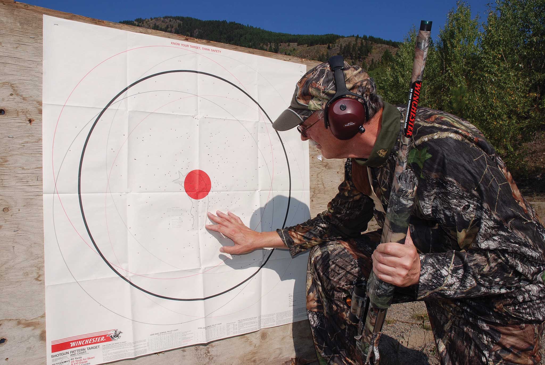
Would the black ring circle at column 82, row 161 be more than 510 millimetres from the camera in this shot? yes
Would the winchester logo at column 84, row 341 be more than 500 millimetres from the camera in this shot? yes
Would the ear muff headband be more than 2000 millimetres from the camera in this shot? no
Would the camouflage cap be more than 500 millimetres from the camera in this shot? yes
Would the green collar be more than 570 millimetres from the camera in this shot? yes
